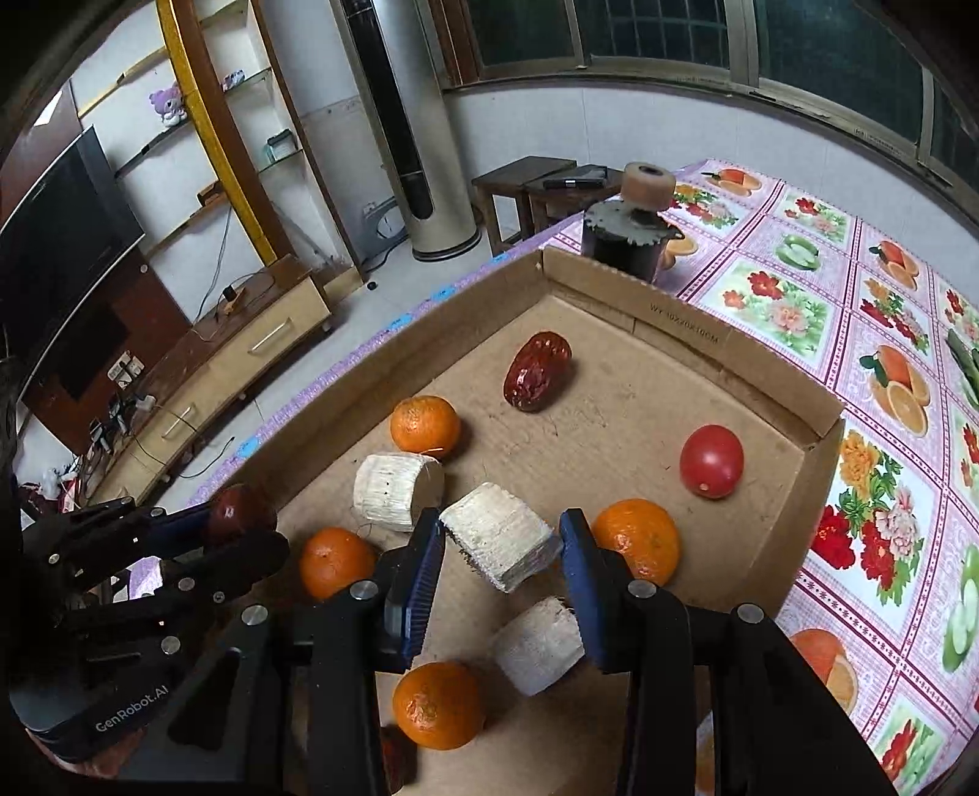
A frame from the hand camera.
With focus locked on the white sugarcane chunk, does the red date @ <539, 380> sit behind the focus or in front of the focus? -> Behind the focus
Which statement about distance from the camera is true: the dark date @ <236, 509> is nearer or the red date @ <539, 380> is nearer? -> The dark date is nearer
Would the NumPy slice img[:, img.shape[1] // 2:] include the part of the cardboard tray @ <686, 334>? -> Yes
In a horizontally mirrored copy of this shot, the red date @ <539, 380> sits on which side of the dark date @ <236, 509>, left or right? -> Left
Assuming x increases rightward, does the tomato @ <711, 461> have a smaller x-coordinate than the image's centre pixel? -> No
